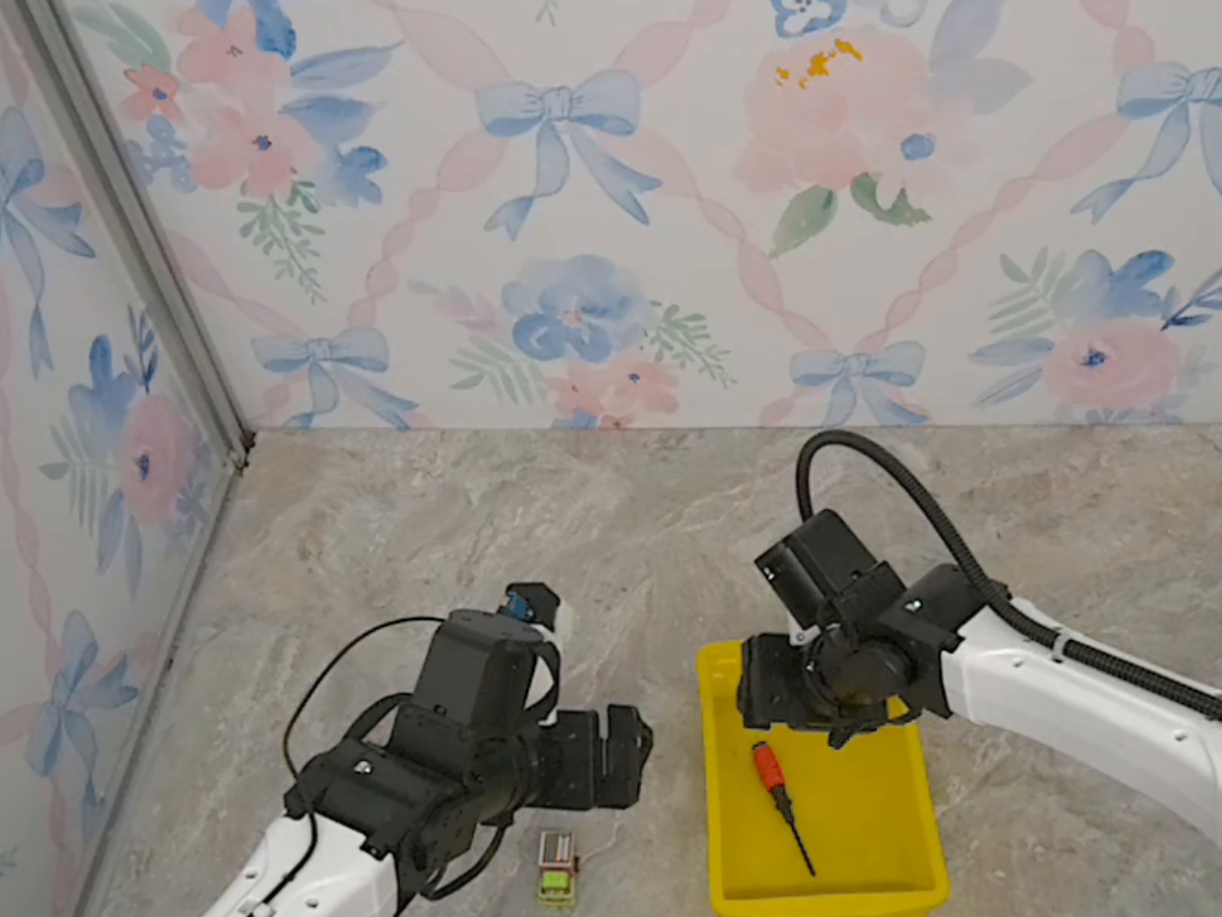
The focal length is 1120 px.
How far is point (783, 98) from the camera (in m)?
0.965
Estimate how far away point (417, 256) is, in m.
1.086
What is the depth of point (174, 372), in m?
1.148
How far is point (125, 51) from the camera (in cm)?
92.4
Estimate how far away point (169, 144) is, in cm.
99.5
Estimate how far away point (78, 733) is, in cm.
97.5
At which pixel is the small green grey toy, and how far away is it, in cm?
(559, 857), 88.9 cm
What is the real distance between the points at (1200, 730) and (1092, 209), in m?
0.671
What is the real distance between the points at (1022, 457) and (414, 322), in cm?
65.7
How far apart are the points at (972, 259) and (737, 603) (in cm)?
40.7
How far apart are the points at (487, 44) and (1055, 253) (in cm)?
56.1
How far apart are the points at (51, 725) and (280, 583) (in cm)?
24.3
